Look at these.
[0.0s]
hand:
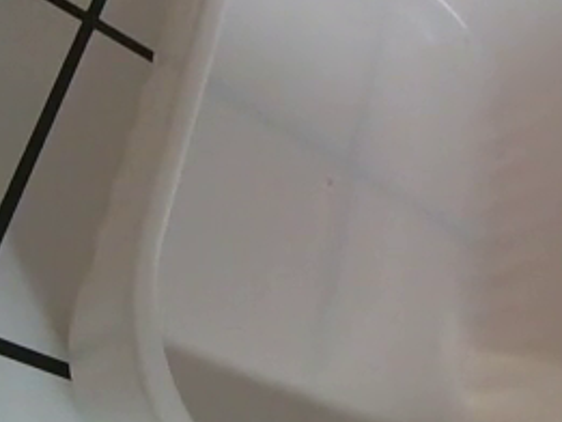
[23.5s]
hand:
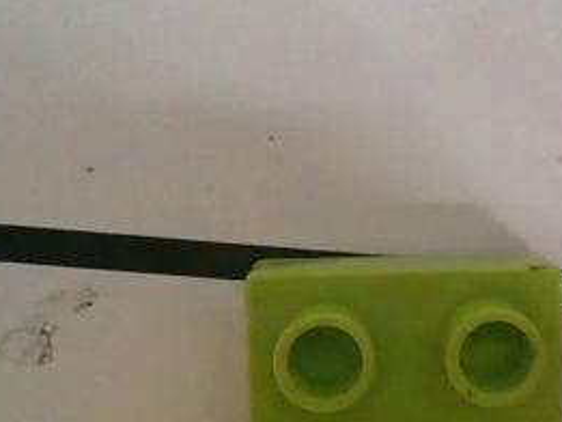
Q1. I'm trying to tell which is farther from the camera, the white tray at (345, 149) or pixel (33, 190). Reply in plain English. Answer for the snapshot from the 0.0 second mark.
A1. The white tray at (345, 149), it's more distant.

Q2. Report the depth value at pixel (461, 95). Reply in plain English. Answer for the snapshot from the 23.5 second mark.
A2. Pixel (461, 95) sits about 9.0 cm away.

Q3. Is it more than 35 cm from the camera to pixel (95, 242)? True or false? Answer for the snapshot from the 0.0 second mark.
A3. False.

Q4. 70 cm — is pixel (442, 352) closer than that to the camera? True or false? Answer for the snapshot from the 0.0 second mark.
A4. True.

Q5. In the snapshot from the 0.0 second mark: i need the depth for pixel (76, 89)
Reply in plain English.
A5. 25.1 cm from the camera.

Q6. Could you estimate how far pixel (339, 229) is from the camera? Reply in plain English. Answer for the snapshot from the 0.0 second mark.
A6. Depth: 28.8 cm.

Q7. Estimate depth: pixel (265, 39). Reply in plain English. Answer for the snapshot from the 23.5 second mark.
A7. Looks like 9.1 cm.

